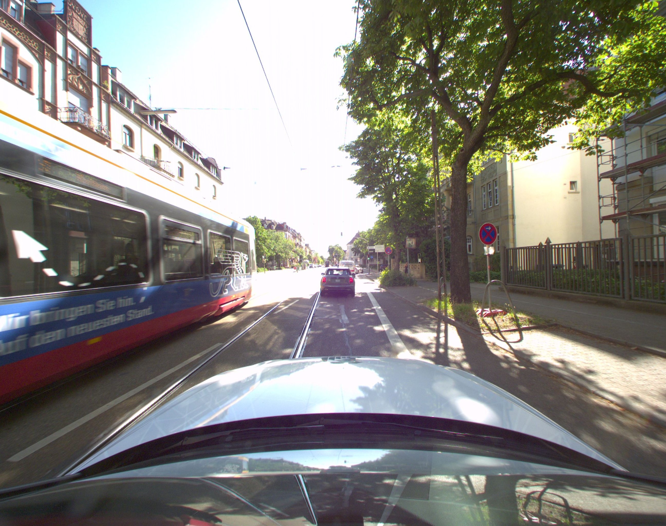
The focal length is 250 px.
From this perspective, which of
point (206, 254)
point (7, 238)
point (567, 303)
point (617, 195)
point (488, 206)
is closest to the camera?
point (7, 238)

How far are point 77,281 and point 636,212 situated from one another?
17.9 meters

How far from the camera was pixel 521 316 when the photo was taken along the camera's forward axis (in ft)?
20.8

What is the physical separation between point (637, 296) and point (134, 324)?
12220 millimetres

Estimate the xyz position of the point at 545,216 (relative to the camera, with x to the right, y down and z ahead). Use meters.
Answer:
(16.49, -3.54, 19.74)

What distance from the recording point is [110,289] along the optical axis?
3484 millimetres

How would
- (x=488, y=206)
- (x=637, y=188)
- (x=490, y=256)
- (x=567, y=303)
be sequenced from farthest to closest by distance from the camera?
(x=488, y=206) > (x=490, y=256) > (x=637, y=188) > (x=567, y=303)

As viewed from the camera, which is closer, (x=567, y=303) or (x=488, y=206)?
(x=567, y=303)

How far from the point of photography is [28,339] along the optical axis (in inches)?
99.7

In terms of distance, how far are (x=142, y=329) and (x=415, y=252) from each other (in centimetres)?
2407

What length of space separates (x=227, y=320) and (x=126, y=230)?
3.53 metres

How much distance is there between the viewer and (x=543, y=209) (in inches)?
776

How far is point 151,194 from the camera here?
14.5 feet

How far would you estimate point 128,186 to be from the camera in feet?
12.8

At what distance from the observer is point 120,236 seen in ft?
21.2

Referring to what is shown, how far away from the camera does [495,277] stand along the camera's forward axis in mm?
17522

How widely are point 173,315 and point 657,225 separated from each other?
732 inches

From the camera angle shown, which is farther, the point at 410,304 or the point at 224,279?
the point at 410,304

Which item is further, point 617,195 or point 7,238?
point 617,195

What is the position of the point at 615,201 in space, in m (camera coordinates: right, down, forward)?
(13.39, -2.87, 12.02)

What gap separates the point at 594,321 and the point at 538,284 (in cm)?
523

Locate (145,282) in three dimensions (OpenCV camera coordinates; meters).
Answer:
(-3.18, 0.34, 4.12)

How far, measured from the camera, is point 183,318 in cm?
526
